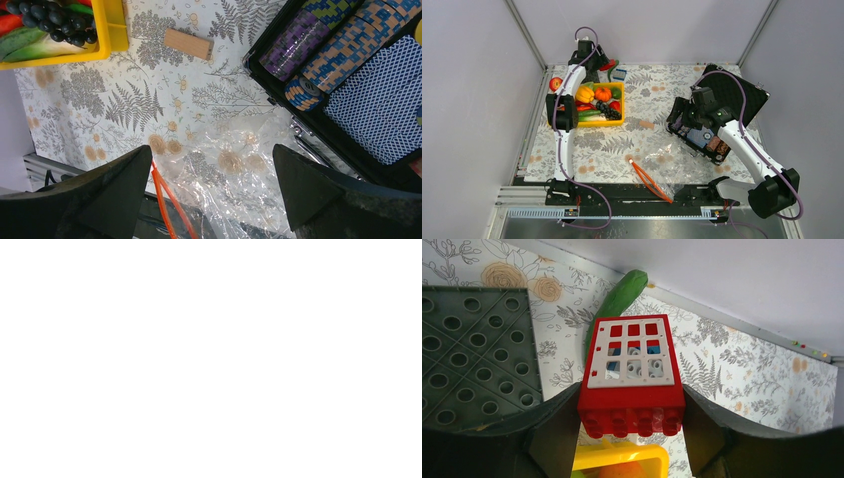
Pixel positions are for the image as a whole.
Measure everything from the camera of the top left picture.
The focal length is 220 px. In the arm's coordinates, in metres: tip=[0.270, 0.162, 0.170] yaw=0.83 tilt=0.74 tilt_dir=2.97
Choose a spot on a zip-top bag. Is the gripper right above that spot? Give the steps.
Zip-top bag: at (226, 172)
Going straight down, the gripper lands at: (267, 105)
Offset right in the picture: about -0.060 m
Offset up in the picture: about -0.116 m
Picture right, in the arm's axes = (cos(yaw), sin(yaw)) = (cos(0.83), sin(0.83)) = (0.675, 0.738)
Picture up, in the arm's axes = (-sin(yaw), cos(yaw)) = (-0.738, 0.675)
Move = offset right * picture right + offset up * picture up = -0.060 * (0.675, 0.738) + (-0.116) * (-0.738, 0.675) = (0.045, -0.123) m
Target = tip + move = (0.270, 0.162) + (0.045, -0.123) = (0.315, 0.039) m
Distance to move = sqrt(0.045^2 + (-0.123)^2) = 0.131 m
Lined up (within 0.02 m)? 0.131 >= 0.02, so no
